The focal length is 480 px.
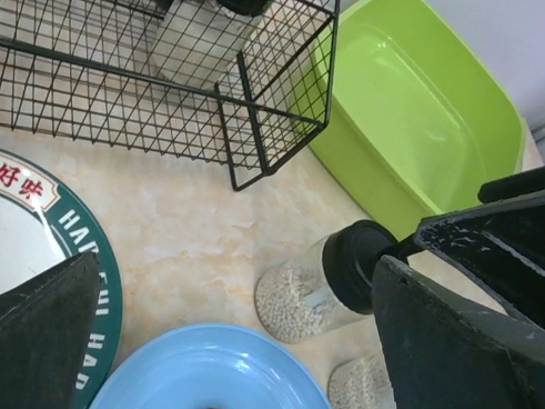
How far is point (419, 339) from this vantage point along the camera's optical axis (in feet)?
0.373

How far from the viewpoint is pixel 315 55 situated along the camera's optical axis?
0.454 meters

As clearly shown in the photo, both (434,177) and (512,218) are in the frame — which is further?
(434,177)

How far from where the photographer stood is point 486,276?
23.6 cm

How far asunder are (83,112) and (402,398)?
1.088 feet

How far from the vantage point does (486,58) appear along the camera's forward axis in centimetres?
81.1

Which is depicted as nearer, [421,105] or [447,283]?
[447,283]

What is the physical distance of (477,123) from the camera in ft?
2.402

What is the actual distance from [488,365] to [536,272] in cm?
15.8

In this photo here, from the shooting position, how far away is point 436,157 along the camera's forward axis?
671mm

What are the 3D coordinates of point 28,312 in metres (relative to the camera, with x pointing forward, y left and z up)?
(0.096, 0.051, -0.023)

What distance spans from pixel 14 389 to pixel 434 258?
0.532 metres

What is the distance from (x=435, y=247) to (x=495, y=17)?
62.6cm

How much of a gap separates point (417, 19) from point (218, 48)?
43.4cm

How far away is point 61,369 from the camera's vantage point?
0.376 ft

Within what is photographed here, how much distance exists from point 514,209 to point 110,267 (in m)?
0.234

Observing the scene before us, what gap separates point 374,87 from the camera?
2.161 feet

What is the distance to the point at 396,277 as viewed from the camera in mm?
130

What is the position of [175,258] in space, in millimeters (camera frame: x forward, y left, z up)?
(366, 75, -42)

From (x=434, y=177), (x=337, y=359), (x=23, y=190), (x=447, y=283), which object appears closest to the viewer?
(x=23, y=190)

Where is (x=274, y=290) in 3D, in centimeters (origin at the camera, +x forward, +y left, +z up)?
(36.5, -0.1, -6.5)

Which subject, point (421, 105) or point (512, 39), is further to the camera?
point (512, 39)

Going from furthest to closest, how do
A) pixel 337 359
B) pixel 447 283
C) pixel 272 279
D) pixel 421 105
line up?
pixel 421 105 > pixel 447 283 > pixel 337 359 > pixel 272 279
